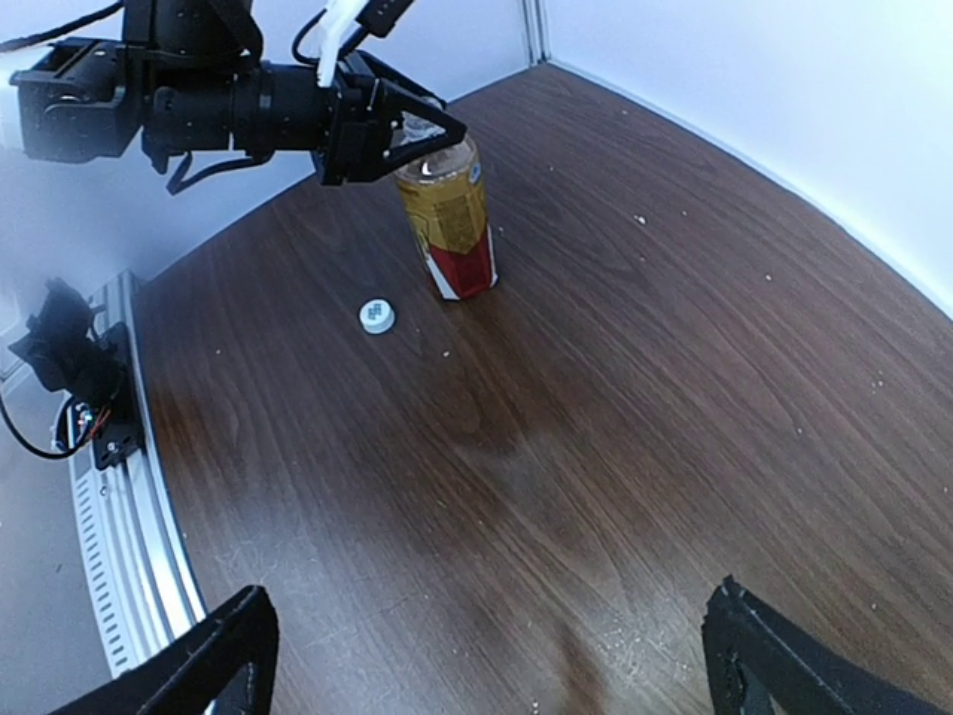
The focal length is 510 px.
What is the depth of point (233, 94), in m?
0.240
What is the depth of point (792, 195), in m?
0.469
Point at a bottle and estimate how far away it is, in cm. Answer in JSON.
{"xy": [441, 185], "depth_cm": 35.0}
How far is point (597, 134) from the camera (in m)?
0.567
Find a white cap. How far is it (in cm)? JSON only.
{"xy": [378, 316], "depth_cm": 44.8}
